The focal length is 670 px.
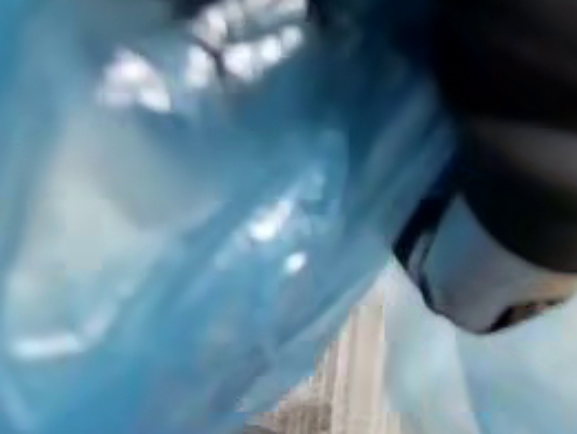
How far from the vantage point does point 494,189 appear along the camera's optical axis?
0.071m

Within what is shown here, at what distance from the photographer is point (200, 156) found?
8.5cm

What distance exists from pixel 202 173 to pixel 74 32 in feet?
0.085

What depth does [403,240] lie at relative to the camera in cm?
9.8

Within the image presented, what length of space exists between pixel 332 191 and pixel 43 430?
0.182 ft

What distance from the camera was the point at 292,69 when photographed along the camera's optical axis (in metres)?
0.085

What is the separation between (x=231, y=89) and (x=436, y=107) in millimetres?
26

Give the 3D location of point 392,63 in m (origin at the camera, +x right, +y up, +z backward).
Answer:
(0.013, 0.019, -0.083)

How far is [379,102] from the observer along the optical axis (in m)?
0.085

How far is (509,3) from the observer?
0.202 ft

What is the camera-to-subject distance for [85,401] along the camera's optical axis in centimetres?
10.2

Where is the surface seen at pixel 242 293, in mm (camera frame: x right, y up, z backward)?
(-6, -10, -91)

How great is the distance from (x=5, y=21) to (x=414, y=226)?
0.203 ft

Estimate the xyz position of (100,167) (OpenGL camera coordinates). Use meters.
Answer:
(-0.023, 0.006, -0.087)

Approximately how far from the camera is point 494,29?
6.3 centimetres

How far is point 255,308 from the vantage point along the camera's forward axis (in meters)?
0.093

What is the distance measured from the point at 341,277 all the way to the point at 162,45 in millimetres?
39

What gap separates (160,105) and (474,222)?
4.2 centimetres
